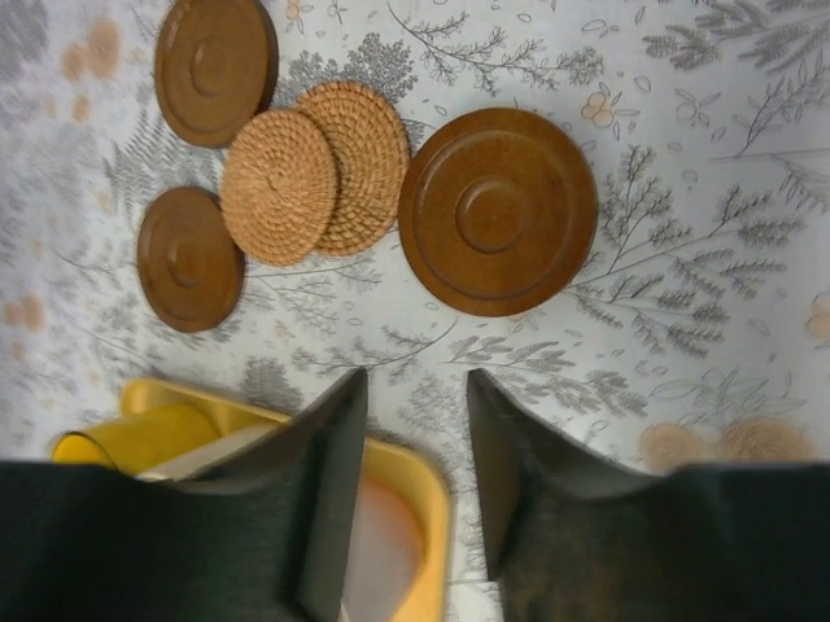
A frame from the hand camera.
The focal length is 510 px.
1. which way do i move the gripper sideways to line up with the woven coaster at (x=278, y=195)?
Left.
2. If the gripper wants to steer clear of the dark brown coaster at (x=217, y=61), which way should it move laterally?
Right.
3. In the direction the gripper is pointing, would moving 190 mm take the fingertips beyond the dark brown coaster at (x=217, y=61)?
No.
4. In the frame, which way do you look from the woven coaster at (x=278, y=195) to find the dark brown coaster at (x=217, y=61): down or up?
Up.
